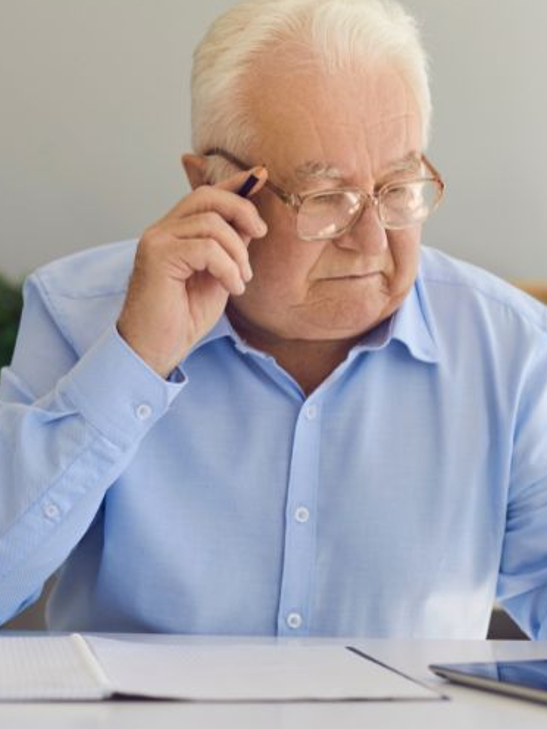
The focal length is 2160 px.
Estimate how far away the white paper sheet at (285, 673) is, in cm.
134.1
